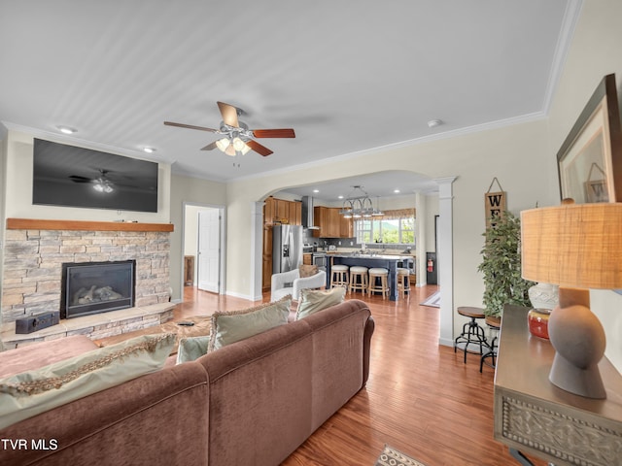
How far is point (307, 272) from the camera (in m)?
4.617
